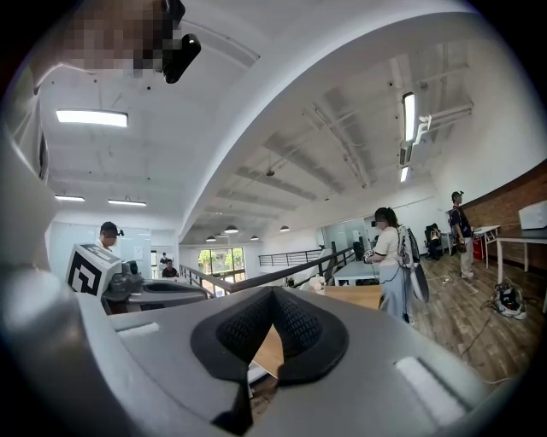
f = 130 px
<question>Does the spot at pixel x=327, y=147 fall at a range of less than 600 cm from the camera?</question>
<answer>yes</answer>
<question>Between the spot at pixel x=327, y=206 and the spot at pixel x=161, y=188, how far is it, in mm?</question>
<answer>about 7241 mm</answer>
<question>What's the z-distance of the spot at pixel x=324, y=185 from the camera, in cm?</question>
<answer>about 538.8 cm</answer>
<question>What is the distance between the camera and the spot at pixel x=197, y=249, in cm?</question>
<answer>about 653.0 cm</answer>
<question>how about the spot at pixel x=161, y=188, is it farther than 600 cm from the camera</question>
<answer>no</answer>
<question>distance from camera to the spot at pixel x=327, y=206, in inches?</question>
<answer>about 255.8 in</answer>
